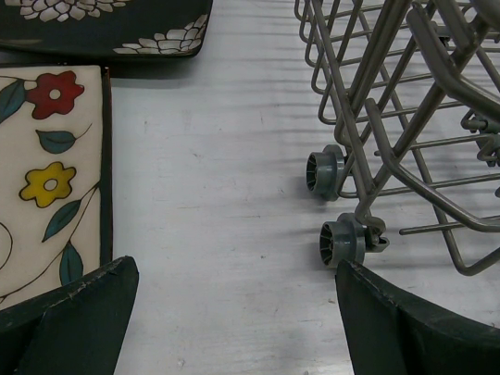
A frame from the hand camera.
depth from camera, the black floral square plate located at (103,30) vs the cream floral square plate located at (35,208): farther
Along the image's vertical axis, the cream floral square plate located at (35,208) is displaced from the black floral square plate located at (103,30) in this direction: down.
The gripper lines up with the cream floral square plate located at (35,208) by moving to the left.
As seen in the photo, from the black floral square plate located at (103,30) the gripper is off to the right.
